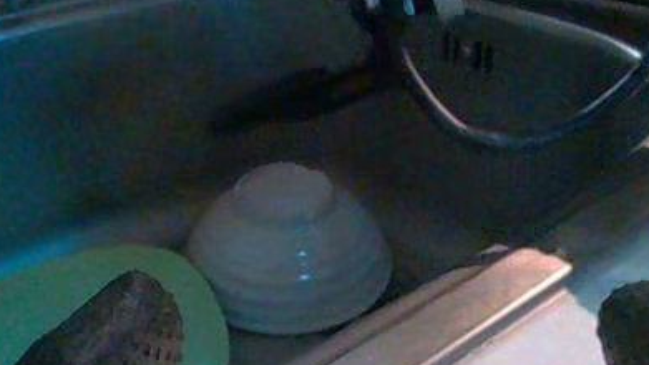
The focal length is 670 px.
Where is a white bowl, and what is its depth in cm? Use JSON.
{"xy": [294, 257], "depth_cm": 44.5}
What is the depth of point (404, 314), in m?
0.19
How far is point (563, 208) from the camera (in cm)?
22.2
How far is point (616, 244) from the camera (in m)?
0.21
